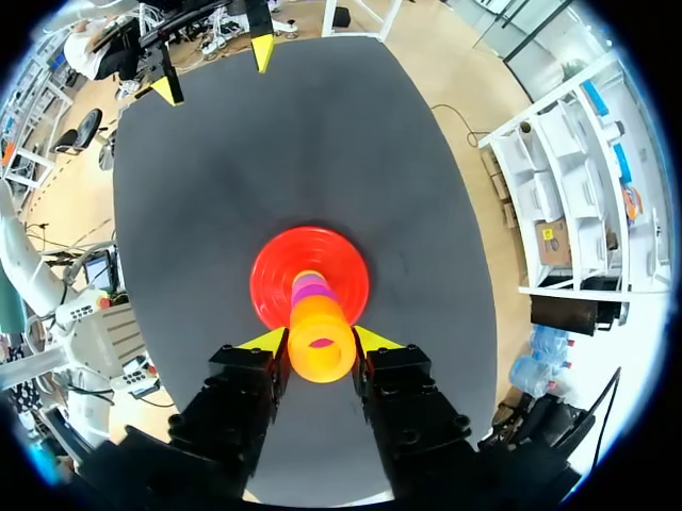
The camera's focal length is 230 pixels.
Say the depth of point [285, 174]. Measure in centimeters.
about 33.5 cm
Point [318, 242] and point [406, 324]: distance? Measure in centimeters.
about 20.0 cm
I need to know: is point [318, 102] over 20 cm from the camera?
yes
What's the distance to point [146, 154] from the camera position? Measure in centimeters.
about 30.5 cm
